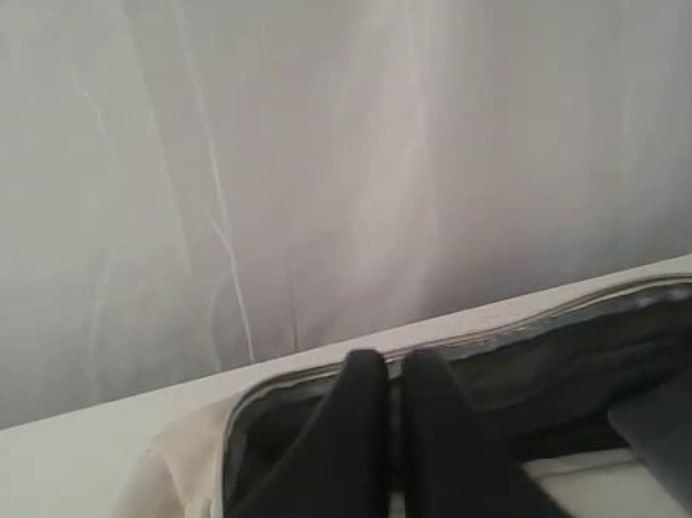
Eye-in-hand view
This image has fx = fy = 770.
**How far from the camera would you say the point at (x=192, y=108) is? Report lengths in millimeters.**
698

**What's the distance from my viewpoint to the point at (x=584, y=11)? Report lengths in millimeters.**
749

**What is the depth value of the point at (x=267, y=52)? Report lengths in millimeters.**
693

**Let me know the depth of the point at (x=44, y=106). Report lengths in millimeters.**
665

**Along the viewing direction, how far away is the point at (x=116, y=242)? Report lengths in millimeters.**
732

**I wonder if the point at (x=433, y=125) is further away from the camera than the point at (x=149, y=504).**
yes

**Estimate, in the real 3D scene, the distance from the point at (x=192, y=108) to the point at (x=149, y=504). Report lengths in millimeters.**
406

